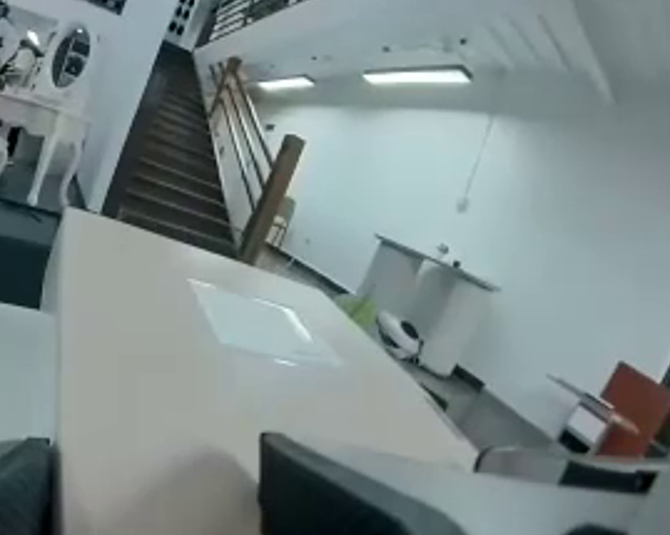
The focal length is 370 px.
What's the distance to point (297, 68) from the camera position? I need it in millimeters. It's 4965mm away.
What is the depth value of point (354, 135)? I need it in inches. That's 180.2in.
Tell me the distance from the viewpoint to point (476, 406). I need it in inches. The depth is 119.6in.
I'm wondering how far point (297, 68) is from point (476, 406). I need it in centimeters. It's about 447.5cm.
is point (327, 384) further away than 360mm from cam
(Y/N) N
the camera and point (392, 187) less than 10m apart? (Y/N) Y
